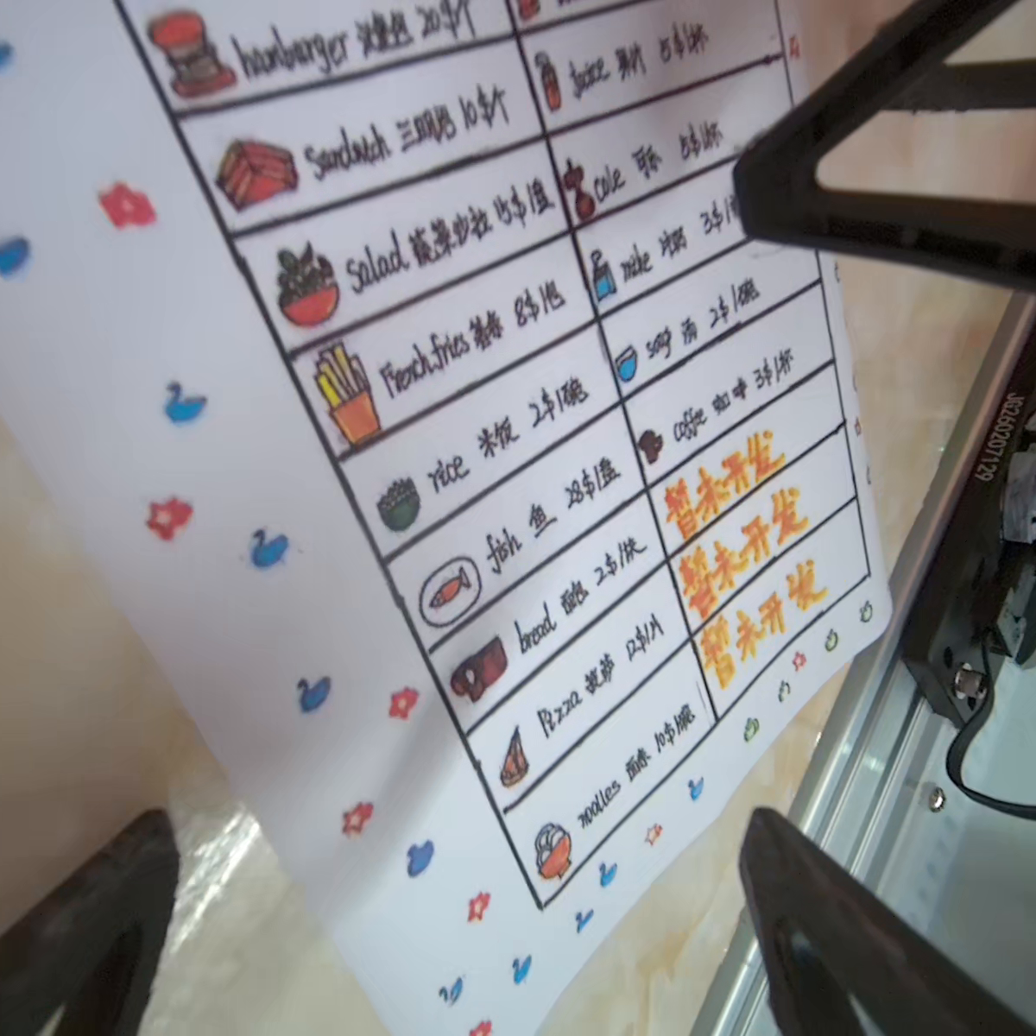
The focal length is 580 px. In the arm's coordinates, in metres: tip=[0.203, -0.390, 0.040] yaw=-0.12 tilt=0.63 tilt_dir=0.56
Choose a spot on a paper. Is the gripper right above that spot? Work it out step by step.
Paper: pixel (422, 397)
Going straight down, the gripper lands at: (394, 758)
Gap right in the image ≈ 0.005 m
Gap up in the image ≈ 0.069 m
Image right, in the arm's axes = (cos(yaw), sin(yaw)) = (cos(-0.12), sin(-0.12)) = (0.993, -0.120)
Image up, in the arm's axes = (-sin(yaw), cos(yaw)) = (0.120, 0.993)
Move = gap right · image right + gap up · image up = 0.005 · (0.993, -0.120) + 0.069 · (0.120, 0.993) = (0.013, 0.068) m
Goal = tip + move = (0.203, -0.390) + (0.013, 0.068) = (0.216, -0.322) m
Distance to move = √(0.013² + 0.068²) = 0.069 m
Lined up (within 0.02 m)? 0.069 ≥ 0.02, so no
